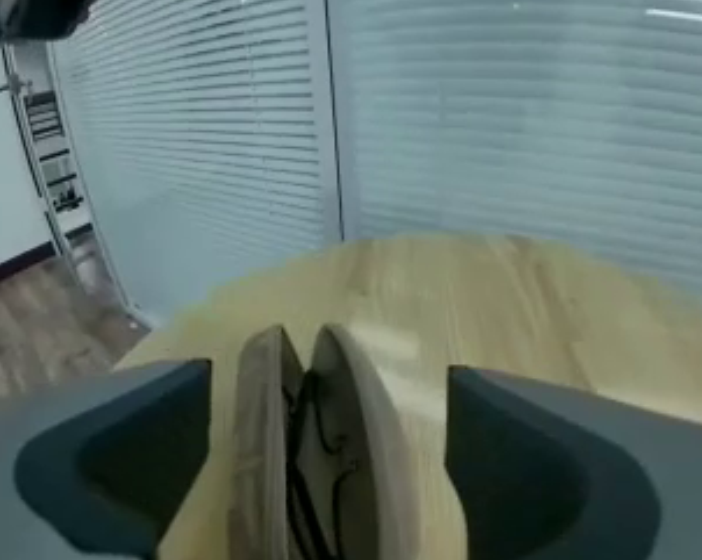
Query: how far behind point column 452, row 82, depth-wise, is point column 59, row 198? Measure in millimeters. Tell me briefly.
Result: Close to 1417 millimetres.
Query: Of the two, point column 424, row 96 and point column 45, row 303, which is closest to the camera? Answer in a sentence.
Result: Point column 424, row 96 sits closer.
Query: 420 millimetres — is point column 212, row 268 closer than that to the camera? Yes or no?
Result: no
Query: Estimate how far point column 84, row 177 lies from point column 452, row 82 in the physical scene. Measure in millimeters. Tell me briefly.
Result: Straight line: 1295 millimetres.
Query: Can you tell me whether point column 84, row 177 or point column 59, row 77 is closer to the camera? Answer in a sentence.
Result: The closer one is point column 59, row 77.
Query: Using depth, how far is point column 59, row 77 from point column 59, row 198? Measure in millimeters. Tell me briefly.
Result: Around 1333 millimetres.
